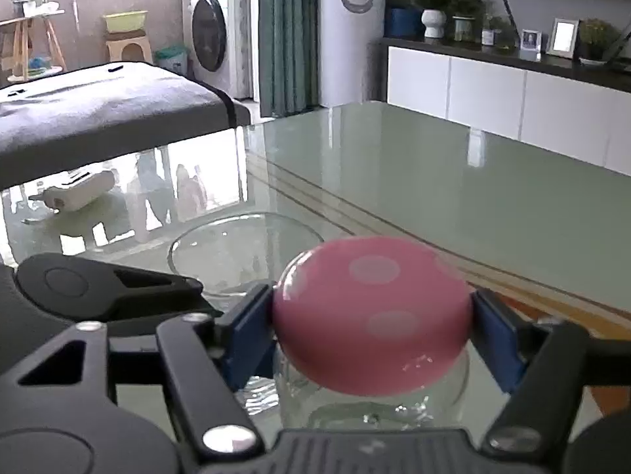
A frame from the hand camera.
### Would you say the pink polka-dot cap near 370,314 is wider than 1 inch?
yes

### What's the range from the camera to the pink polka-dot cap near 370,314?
4.4 inches

